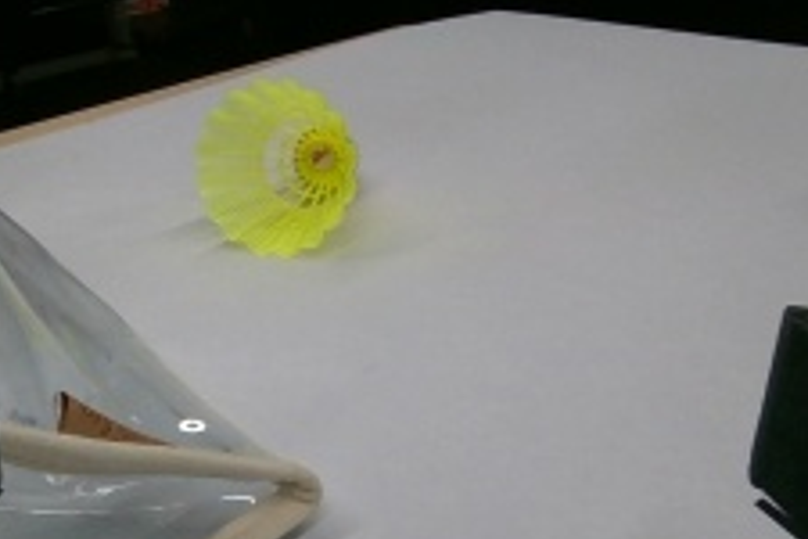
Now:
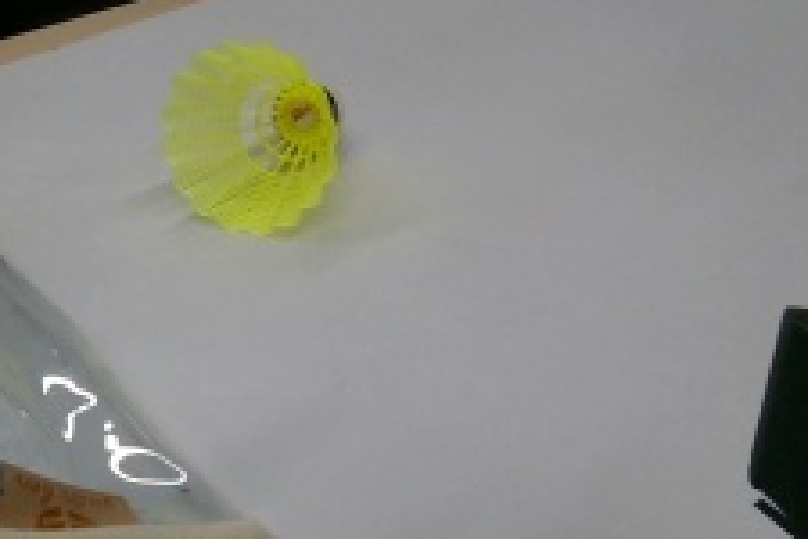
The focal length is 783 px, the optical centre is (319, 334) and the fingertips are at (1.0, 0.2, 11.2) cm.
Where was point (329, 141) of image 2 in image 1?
[347, 176]
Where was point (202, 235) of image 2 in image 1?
[232, 258]
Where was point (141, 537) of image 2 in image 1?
[195, 456]
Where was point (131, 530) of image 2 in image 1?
[186, 449]
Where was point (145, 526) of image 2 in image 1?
[198, 449]
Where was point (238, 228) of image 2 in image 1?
[266, 251]
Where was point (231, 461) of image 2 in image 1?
[271, 431]
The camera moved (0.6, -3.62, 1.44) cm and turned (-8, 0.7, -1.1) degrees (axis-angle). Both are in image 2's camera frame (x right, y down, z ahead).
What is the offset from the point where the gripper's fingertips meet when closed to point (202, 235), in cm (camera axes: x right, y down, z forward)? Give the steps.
Match in image 1: (232, 258)
Lens distortion: small
With the camera's turn undone = (232, 258) rotated by (8, -0.7, 1.1) degrees = (223, 143)
Parallax in y = 143 - 235 = -92 px
Pixels from centre = 143 - 334 = -191 px
Depth = (focal length * move down - pixels from centre * move ahead) / parallax = (783 * (-3.62) - (-191) * 1.44) / (-92) = (-2834.46 - (-275.04)) / (-92) = -2559.42 / (-92) = 27.8 cm
Right of the camera = (x - centre x) * depth / focal length = (202 - 319) * 27.8 / 783 = -4.2 cm
Down from the camera = (y - centre y) * depth / focal length = (235 - 334) * 27.8 / 783 = -3.5 cm
Offset = (right, down, depth) - fingertips = (-4.2, -3.5, 27.8) - (1.0, 0.2, 11.2) = (-5.2, -3.7, 16.6) cm
Between the fingers? no
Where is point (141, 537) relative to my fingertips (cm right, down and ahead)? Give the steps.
Match in image 1: (195, 456)
Lens distortion: small
With the camera's turn undone = (195, 456) rotated by (8, -0.7, 1.1) degrees = (185, 343)
Parallax in y = 343 - 537 = -194 px
Pixels from centre = 343 - 334 = 9 px
Depth = (focal length * move down - pixels from centre * move ahead) / parallax = (783 * (-3.62) - 9 * 1.44) / (-194) = (-2834.46 - 12.96) / (-194) = -2847.42 / (-194) = 14.7 cm
Right of the camera = (x - centre x) * depth / focal length = (141 - 319) * 14.7 / 783 = -3.3 cm
Down from the camera = (y - centre y) * depth / focal length = (537 - 334) * 14.7 / 783 = 3.8 cm
Offset = (right, down, depth) - fingertips = (-3.3, 3.8, 14.7) - (1.0, 0.2, 11.2) = (-4.3, 3.6, 3.5) cm
Between the fingers? no
